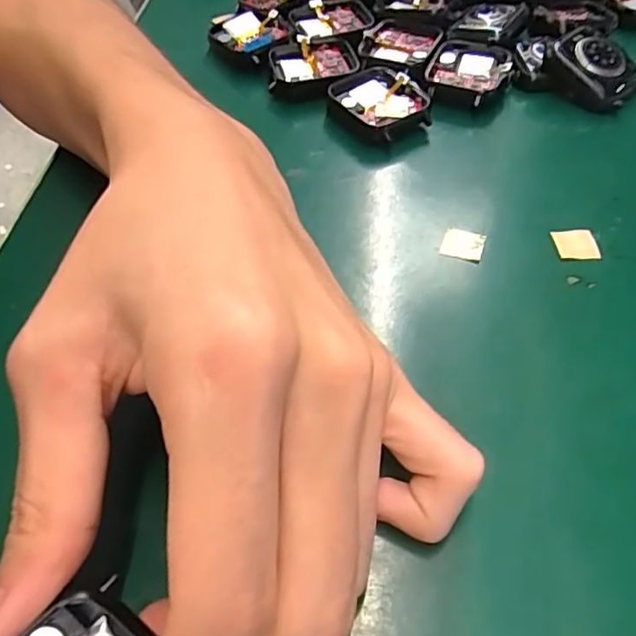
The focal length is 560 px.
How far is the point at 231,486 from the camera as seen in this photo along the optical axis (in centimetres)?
9.8

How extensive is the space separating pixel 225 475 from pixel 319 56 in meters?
0.26

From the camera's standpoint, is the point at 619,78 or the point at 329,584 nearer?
the point at 329,584

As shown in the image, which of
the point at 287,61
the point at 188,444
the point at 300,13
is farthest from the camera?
the point at 300,13

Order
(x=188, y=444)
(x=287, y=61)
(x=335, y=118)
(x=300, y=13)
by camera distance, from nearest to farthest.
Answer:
(x=188, y=444) < (x=335, y=118) < (x=287, y=61) < (x=300, y=13)

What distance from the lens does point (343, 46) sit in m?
0.30

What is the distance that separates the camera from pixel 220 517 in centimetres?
9.7

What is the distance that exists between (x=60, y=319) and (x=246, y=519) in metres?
0.07

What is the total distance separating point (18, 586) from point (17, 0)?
24.3 centimetres

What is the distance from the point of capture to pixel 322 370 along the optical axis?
11.5 centimetres

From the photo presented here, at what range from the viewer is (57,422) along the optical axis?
0.406 feet

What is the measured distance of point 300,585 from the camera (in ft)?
0.36

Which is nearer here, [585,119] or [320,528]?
[320,528]

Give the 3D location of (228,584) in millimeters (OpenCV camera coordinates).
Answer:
(-16, 47, 96)

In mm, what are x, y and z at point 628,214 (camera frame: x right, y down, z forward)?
(124, -41, 228)

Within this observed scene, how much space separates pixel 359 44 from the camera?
30.2 cm

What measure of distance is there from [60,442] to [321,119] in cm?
21.0

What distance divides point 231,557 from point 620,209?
0.687 feet

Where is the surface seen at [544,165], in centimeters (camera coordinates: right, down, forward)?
(10.0, -6.6, 25.1)

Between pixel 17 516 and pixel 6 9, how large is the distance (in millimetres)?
231

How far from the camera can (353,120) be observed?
0.26 m

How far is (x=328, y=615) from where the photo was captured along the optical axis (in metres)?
0.11

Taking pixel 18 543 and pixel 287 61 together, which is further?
pixel 287 61
